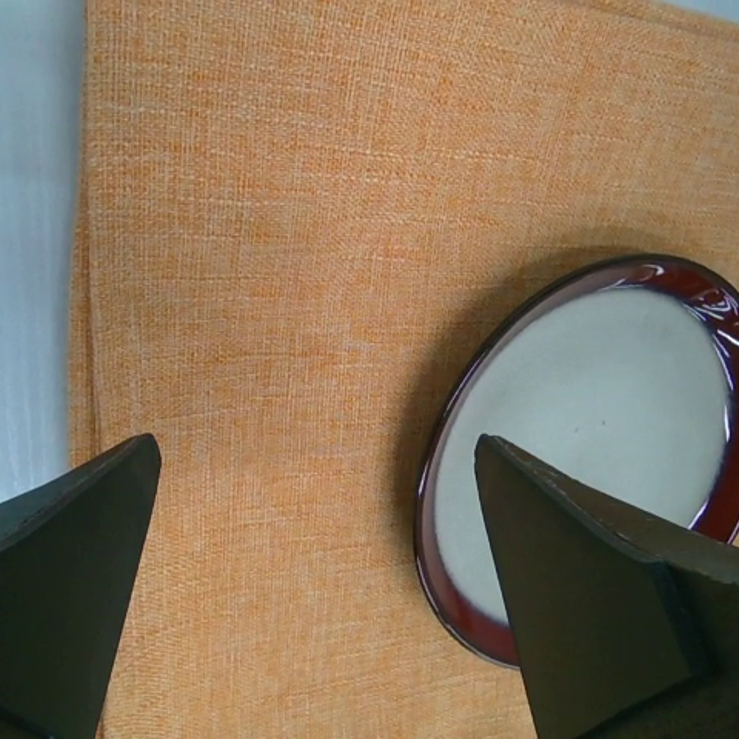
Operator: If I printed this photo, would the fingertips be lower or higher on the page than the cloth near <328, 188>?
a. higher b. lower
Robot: b
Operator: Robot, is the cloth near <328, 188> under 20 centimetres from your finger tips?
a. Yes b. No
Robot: a
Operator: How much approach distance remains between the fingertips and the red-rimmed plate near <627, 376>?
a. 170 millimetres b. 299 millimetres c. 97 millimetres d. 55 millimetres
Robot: c
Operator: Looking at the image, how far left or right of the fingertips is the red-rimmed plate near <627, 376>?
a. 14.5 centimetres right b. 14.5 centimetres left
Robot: a
